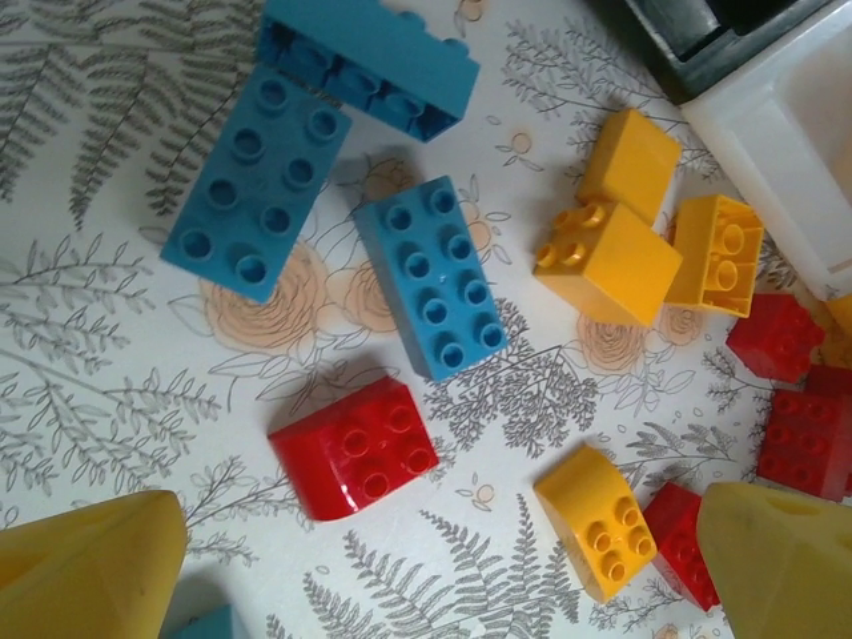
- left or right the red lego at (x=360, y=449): Left.
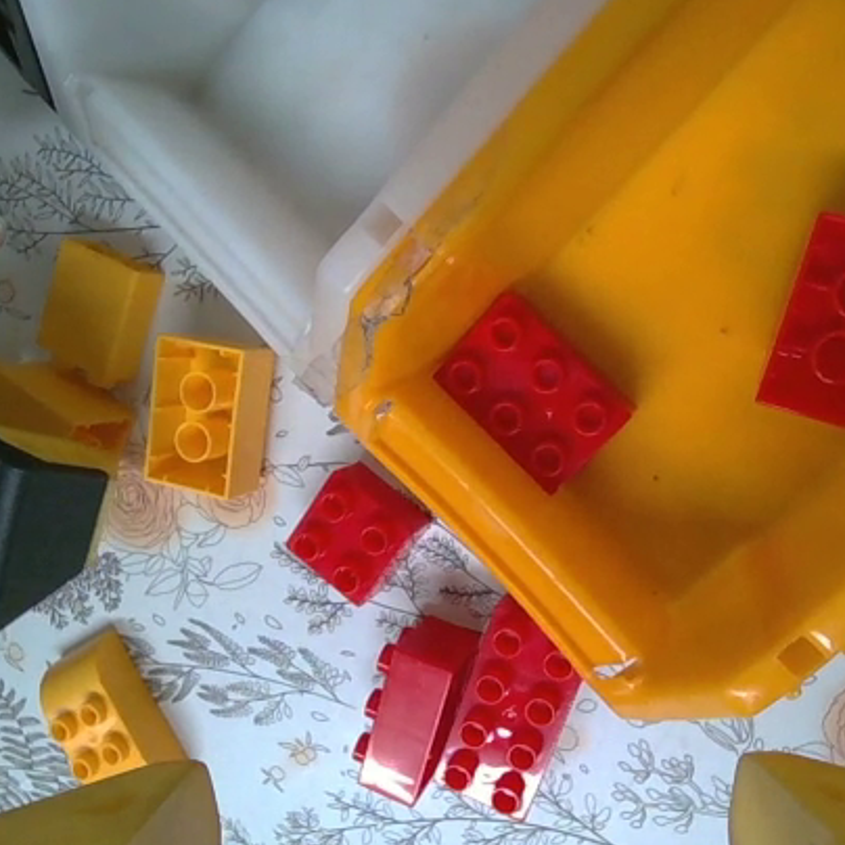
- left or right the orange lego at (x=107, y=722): Left.
